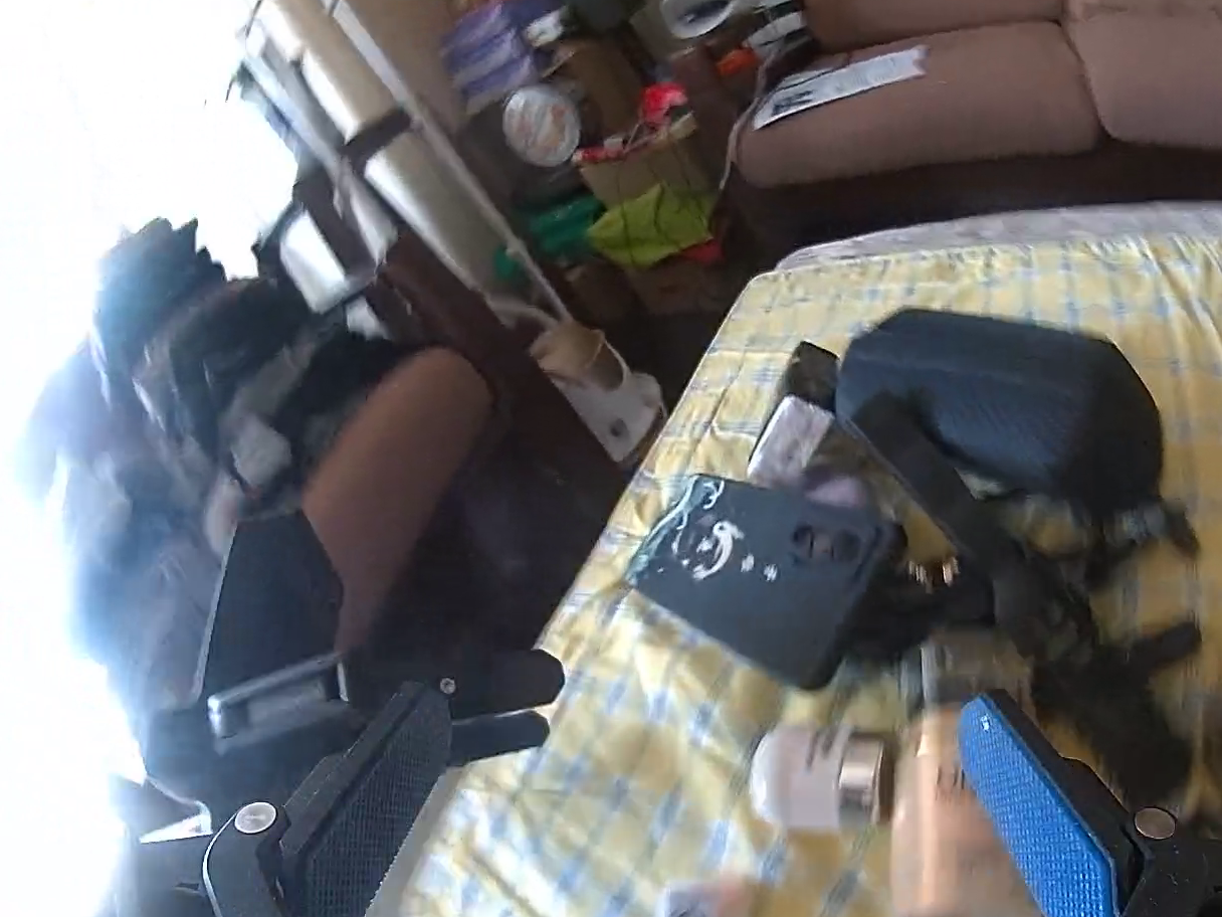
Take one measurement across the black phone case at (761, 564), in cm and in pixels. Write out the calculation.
True size ≈ 7.3 cm
Edges: (720, 642), (799, 495)
Size in pixels = √((799 − 720)² + (642 − 495)²) = 167 px
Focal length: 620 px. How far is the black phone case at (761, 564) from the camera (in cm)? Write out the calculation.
Distance = focal length × true size ÷ size in pixels = 620 × 7.3 ÷ 167 = 27.1 cm
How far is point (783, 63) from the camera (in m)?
1.017
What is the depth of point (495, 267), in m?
1.376
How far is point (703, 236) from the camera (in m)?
1.161
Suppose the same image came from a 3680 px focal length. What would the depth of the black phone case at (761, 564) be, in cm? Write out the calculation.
Distance = focal length × true size ÷ size in pixels = 3680 × 7.3 ÷ 167 = 160.9 cm
